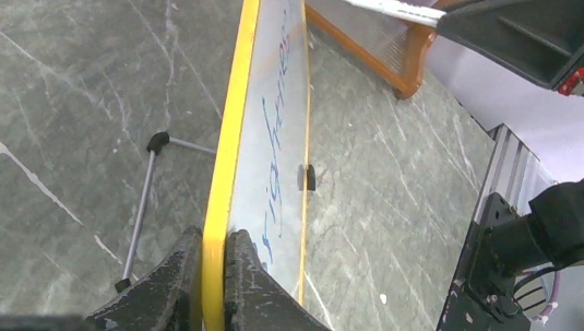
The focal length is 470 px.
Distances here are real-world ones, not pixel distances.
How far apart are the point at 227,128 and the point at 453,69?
753 millimetres

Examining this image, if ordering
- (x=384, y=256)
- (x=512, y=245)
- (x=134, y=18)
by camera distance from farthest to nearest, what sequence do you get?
(x=512, y=245)
(x=384, y=256)
(x=134, y=18)

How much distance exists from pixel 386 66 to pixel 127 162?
43.1 centimetres

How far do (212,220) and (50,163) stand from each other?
0.900 ft

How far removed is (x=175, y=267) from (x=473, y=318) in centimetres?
53.1

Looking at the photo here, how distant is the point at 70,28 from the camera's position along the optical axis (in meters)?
0.415

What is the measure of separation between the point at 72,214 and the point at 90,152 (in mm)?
57

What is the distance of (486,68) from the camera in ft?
2.640

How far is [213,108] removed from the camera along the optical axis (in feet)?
1.553

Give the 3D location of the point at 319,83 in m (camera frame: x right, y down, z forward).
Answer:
(0.032, -0.102, 0.600)

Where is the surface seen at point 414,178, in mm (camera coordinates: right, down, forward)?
(154, 17, 623)

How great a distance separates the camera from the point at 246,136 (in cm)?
16.0

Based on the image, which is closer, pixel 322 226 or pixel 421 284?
pixel 322 226

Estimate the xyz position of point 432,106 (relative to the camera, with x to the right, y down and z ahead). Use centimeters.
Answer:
(21.0, -8.8, 74.4)

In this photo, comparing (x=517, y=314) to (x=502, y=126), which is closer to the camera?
(x=517, y=314)

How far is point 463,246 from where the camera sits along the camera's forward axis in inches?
24.35

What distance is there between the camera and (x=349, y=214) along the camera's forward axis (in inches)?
20.56

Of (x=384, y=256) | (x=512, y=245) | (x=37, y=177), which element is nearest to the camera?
(x=37, y=177)

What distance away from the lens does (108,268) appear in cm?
33.7

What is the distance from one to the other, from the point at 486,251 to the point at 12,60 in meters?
0.571

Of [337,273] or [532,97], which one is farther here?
[532,97]

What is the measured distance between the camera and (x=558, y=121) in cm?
81.6

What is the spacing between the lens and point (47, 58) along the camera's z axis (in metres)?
0.387
